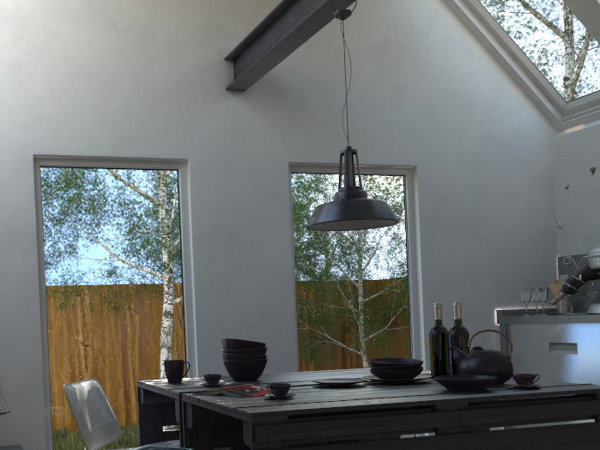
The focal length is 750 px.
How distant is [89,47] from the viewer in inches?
183

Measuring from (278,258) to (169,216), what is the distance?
0.77m

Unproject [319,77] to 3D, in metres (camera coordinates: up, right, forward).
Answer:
(0.98, 0.13, 5.32)

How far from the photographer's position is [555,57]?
5.78 meters

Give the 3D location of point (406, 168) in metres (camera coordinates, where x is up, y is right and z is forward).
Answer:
(0.38, 0.73, 5.60)

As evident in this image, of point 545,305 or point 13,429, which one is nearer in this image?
point 13,429

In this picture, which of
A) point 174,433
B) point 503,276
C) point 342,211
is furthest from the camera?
point 503,276

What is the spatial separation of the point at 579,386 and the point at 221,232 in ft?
8.02

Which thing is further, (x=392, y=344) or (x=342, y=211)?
(x=392, y=344)

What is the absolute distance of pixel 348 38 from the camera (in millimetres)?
5451

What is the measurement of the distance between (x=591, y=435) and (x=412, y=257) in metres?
2.69

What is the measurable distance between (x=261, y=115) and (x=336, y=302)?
4.43ft

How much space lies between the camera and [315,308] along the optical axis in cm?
517

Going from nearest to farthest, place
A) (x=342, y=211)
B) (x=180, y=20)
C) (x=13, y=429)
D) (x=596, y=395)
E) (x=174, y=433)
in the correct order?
1. (x=596, y=395)
2. (x=342, y=211)
3. (x=174, y=433)
4. (x=13, y=429)
5. (x=180, y=20)

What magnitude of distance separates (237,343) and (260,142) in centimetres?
185

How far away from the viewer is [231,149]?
196 inches

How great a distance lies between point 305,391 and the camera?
3.06m

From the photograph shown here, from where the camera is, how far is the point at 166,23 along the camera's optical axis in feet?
16.0

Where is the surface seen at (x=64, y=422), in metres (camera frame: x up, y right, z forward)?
(-1.20, -1.44, 4.35)

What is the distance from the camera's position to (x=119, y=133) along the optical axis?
4660 mm

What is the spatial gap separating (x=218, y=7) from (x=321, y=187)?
135 centimetres

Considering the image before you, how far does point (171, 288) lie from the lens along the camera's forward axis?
4.77m

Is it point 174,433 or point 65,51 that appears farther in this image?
point 65,51
